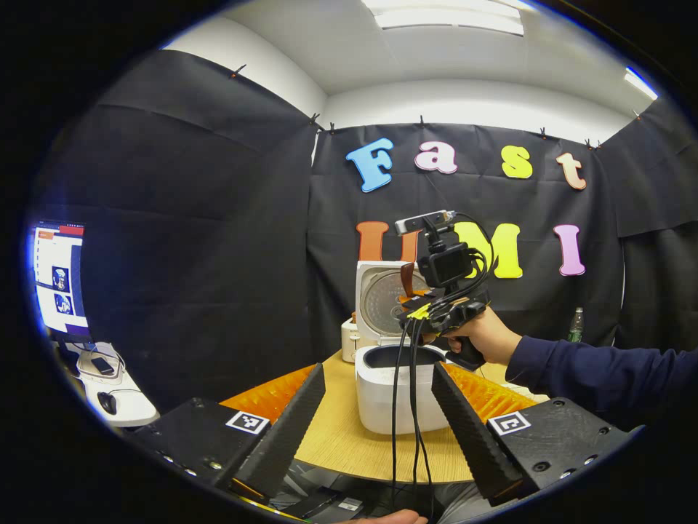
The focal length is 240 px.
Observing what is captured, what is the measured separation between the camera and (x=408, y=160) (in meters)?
1.063

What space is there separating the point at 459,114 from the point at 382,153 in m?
0.845

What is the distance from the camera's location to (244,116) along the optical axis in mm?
772

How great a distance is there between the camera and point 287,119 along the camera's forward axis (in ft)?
3.198

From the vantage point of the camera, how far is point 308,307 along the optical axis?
113.1 centimetres

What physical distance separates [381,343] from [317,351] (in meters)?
0.623

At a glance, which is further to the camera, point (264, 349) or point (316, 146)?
point (316, 146)

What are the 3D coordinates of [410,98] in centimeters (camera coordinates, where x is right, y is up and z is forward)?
(44.0, 159.0, 146.2)

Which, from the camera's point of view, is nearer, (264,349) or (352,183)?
(264,349)

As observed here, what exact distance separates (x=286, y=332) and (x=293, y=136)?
43.30 inches

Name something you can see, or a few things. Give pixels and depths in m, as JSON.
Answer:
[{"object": "white rice cooker", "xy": [400, 389], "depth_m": 0.314}, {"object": "round wooden table", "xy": [338, 437], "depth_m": 0.346}]

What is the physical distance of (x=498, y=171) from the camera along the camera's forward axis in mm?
905

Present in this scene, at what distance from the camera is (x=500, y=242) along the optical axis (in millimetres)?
896

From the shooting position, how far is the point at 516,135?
0.864 m

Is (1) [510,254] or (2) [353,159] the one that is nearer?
(1) [510,254]

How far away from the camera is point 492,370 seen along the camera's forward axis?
23.61 inches

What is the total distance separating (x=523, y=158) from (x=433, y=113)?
2.670 ft

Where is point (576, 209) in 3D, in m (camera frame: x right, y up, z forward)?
(1.113, 0.320, 0.710)
